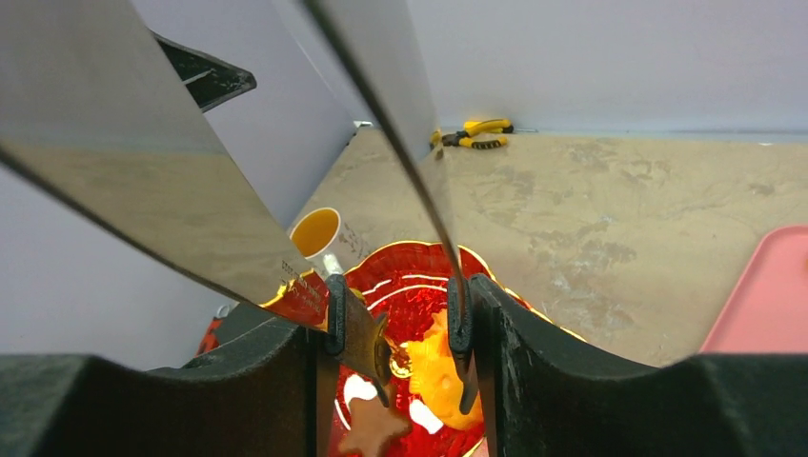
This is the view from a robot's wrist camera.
After a quarter turn to the right, which edge would the pink tray at 761,324 be closer to, the bottom or top?
=> Bottom.
Without any mirroring error, which side of the gripper does the mug at 334,252 show up on in the camera image, right or left?
=> Left.
